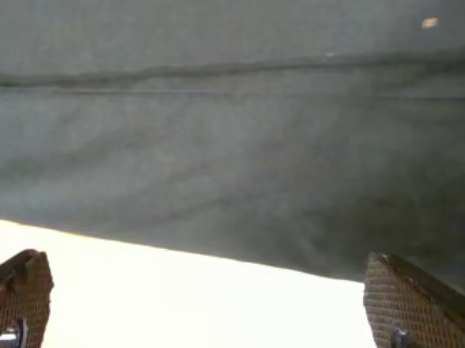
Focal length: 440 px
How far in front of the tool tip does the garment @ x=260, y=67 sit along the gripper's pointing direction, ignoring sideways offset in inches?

4.1

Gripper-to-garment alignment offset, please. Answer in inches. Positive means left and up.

(-0.9, +0.5)

